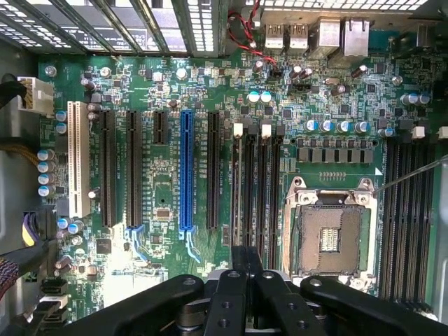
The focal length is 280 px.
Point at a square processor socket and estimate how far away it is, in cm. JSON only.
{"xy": [330, 227], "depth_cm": 22.1}
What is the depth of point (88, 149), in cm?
21.1
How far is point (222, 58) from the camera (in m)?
0.21
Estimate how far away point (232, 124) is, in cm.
21.6
